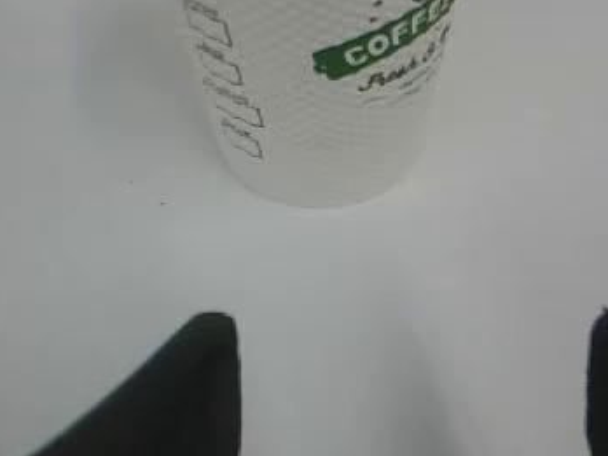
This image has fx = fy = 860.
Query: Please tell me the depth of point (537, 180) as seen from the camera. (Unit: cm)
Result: 22.8 centimeters.
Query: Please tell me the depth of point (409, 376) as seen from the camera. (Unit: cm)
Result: 19.6 centimeters.
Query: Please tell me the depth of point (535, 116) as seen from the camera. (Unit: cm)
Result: 24.3 centimeters.
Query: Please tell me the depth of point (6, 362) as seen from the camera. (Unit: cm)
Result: 20.3 centimeters.
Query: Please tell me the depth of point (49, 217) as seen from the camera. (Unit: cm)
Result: 22.7 centimeters.
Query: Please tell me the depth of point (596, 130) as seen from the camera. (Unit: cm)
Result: 23.9 centimeters.
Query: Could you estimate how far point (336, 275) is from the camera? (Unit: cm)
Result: 21.3 centimeters.
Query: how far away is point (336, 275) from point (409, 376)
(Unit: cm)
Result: 3.2 centimeters.
